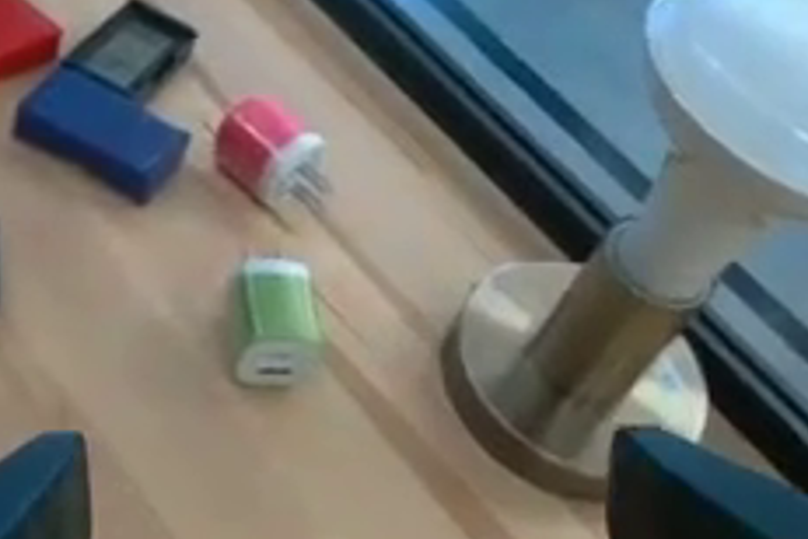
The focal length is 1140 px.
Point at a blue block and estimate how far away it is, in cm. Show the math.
Pixel: (82, 120)
Edge pixels: (29, 94), (174, 172)
Size in the image = sqrt((174 - 29)^2 + (172 - 94)^2) = 165 px
Real size: about 6.5 cm
Depth = focal length * real size / size in the image = 1140 * 6.5 / 165 = 44.9 cm
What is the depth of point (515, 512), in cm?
39.6
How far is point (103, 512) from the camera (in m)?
0.351
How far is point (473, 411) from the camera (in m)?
0.411
